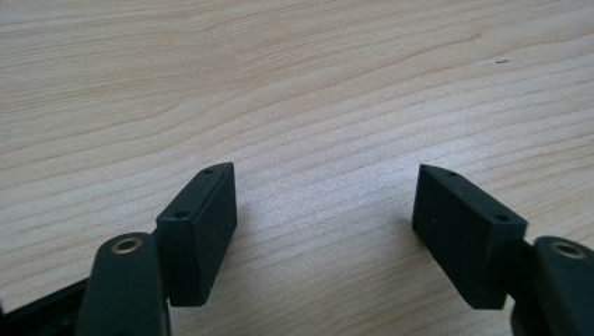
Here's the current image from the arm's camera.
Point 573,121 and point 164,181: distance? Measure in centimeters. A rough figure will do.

about 17 centimeters

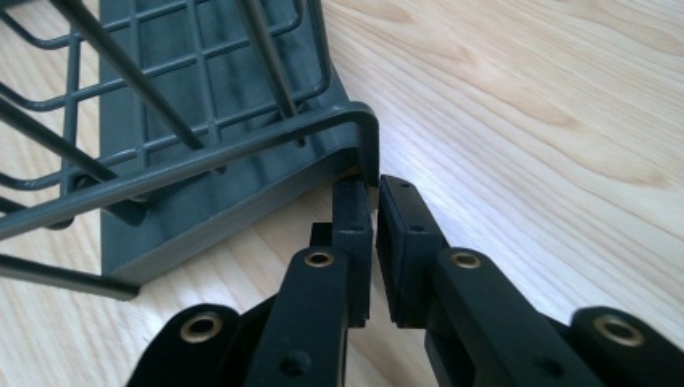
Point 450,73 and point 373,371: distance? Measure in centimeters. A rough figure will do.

about 12 centimeters

